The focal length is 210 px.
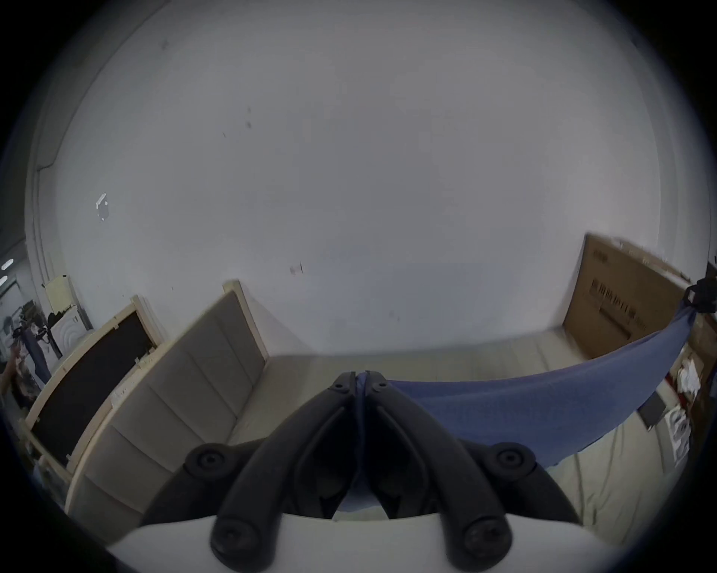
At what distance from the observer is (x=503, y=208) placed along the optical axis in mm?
577

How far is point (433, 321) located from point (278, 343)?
0.661 metres

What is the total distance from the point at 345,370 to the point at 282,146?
2.759 feet

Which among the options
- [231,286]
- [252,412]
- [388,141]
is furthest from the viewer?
[231,286]

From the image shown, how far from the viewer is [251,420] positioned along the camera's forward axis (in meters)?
0.586

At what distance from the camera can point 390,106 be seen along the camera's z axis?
1.573ft

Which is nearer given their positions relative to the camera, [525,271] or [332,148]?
[332,148]

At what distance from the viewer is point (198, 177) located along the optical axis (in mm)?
593

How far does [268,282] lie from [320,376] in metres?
0.416

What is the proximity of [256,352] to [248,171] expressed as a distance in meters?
0.710

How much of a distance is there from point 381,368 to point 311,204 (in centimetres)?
64.8

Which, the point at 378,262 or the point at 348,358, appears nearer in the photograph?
the point at 378,262

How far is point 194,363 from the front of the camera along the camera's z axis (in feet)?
1.547

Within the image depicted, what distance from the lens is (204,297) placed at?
814mm

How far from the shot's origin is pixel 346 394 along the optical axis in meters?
0.086

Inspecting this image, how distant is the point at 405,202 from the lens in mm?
607

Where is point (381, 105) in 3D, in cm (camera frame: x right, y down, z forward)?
(6.9, -54.5, 48.0)

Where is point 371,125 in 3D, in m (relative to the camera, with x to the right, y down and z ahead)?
(0.038, -0.482, 0.512)

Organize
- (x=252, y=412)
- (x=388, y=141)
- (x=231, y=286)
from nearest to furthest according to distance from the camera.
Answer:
(x=388, y=141) → (x=252, y=412) → (x=231, y=286)

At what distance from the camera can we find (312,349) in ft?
2.879

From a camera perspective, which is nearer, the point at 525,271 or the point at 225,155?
the point at 225,155

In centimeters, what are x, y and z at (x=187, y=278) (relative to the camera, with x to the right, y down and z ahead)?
(-79.7, -4.2, 78.1)

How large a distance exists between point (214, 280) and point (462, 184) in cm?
100.6
